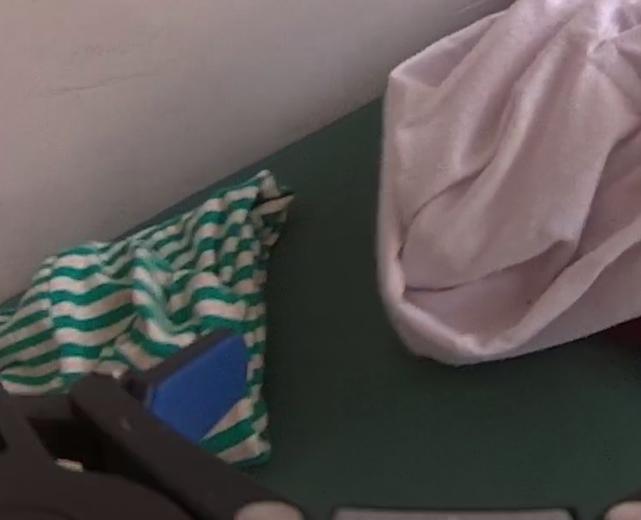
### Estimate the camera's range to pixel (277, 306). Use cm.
38.8 cm.

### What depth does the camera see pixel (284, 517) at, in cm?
6.7 cm.

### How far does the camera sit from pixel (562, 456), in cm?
25.1 cm.

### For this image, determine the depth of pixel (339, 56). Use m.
0.455 m.

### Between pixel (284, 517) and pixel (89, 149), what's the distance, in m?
0.467 m.

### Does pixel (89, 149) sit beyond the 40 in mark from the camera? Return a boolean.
False

